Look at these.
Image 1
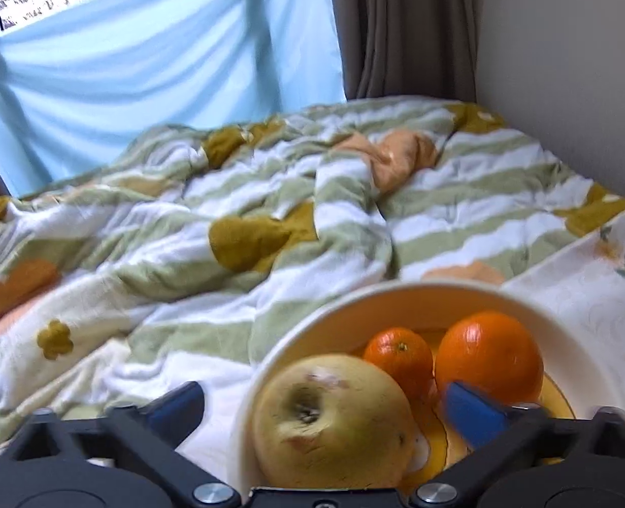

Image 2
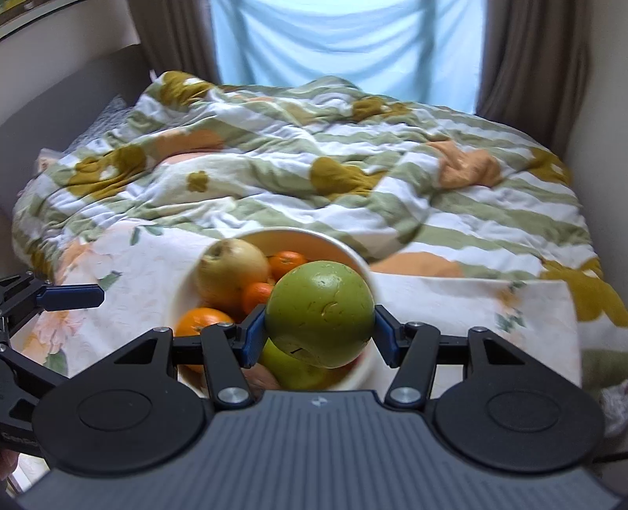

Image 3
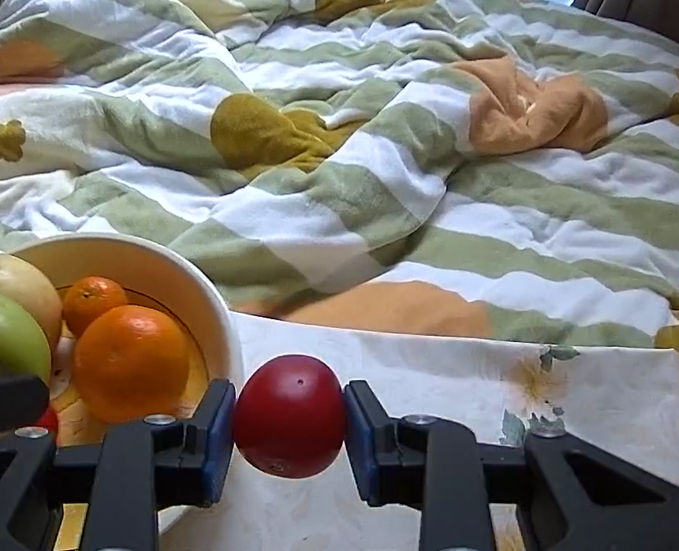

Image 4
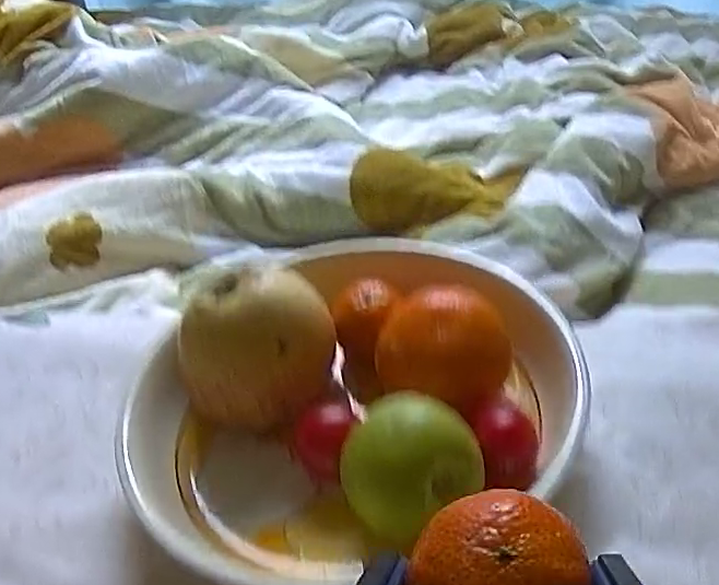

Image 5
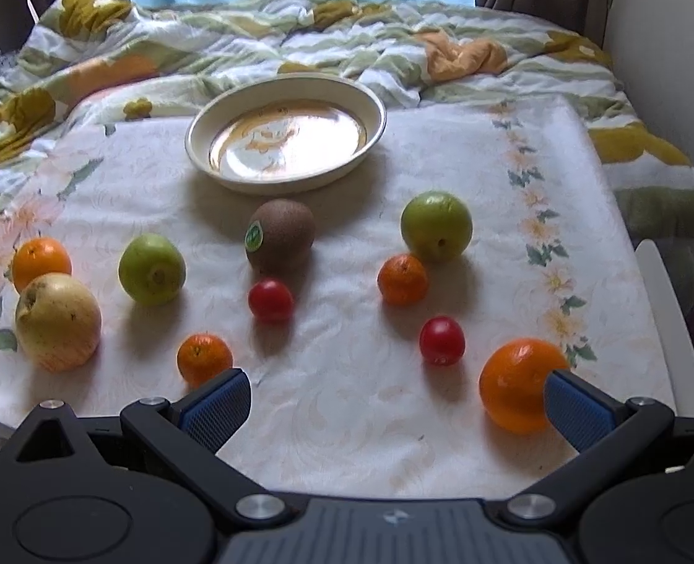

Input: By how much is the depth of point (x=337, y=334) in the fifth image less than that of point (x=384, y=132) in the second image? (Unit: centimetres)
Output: 53.0 centimetres.
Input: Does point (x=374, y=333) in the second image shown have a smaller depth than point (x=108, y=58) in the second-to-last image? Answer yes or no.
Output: Yes.
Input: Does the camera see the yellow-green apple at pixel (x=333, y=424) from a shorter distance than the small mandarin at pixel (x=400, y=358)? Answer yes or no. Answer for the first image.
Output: Yes.
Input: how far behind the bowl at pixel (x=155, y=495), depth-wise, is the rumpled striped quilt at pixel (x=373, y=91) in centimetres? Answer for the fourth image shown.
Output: 75.3 centimetres.
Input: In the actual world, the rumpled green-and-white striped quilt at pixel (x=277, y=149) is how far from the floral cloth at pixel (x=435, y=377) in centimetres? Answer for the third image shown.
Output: 41.1 centimetres.
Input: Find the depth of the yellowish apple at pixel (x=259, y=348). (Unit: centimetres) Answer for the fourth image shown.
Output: 32.7 centimetres.
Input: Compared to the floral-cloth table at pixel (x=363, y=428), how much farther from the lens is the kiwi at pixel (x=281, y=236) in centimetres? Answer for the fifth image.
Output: 5.3 centimetres.
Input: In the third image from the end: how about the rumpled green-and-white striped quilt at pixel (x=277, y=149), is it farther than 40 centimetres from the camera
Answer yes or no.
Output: Yes.
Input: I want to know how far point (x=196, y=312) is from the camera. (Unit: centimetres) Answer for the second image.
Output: 21.9 centimetres.
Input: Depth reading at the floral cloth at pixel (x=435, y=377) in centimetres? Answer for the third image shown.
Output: 30.6 centimetres.
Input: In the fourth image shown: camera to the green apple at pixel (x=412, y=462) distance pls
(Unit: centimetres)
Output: 27.6 centimetres.
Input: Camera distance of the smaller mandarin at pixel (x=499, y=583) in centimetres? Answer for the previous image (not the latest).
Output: 11.7 centimetres.
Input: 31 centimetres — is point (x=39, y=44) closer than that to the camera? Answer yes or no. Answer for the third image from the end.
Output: No.
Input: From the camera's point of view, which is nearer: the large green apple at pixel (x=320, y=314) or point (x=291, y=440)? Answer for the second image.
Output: Point (x=291, y=440).
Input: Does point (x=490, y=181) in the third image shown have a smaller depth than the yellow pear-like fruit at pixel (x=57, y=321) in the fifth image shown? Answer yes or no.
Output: No.
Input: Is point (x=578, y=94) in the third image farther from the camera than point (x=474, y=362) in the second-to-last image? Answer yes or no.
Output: Yes.
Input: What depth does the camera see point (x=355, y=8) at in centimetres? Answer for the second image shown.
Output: 97.4 centimetres.
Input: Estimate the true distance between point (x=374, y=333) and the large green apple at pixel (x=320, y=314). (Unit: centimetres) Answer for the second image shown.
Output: 2.7 centimetres.
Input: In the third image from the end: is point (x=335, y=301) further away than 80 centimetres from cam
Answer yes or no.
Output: No.
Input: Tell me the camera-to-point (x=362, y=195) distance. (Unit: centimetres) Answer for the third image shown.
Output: 56.3 centimetres.
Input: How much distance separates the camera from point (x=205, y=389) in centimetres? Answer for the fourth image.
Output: 33.6 centimetres.
